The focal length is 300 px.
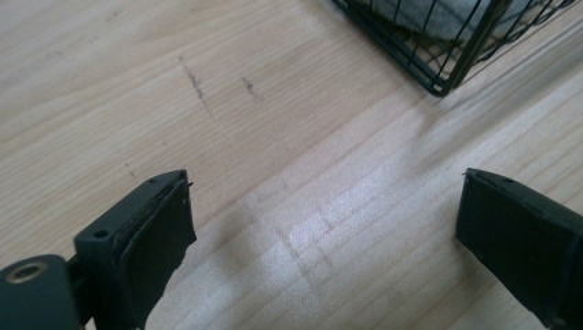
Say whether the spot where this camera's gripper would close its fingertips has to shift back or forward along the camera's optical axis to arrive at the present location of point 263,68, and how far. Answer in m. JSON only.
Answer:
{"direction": "forward", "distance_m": 0.028}

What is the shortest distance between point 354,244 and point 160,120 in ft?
0.34

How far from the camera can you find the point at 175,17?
0.16 m

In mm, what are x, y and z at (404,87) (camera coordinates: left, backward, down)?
(-48, -126, -33)

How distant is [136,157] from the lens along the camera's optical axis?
134 mm

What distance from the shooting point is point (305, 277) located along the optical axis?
0.10 m

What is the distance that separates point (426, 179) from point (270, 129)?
0.07 metres

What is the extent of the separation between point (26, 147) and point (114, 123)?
46 mm

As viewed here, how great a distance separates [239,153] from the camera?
12.7cm

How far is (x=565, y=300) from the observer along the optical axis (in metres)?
0.06

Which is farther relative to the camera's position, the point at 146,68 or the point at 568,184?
the point at 146,68

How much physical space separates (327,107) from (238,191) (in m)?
0.05

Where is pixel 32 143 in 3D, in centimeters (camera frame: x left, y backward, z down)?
(12.8, -14.6, -1.1)

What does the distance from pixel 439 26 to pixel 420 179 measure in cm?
6.0

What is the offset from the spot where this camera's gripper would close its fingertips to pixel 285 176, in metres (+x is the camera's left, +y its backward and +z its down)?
(0.012, -0.007, -0.003)

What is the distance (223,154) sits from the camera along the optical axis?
128mm

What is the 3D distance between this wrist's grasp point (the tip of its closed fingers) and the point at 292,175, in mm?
12

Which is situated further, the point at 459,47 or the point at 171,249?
the point at 459,47

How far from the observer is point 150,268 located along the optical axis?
6.9cm

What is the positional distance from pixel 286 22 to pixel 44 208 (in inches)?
5.58

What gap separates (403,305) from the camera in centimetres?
9.8

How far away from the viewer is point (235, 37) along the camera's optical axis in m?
0.15

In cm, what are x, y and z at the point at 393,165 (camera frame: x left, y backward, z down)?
(-3.9, -11.5, 0.0)

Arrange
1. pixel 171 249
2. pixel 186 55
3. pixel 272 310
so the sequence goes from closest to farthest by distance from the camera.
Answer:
pixel 171 249, pixel 272 310, pixel 186 55

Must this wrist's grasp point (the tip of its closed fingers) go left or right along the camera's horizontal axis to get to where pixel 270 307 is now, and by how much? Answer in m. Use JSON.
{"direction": "left", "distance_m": 0.017}

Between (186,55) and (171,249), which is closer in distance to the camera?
(171,249)

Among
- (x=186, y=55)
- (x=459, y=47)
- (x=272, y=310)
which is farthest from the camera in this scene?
(x=186, y=55)
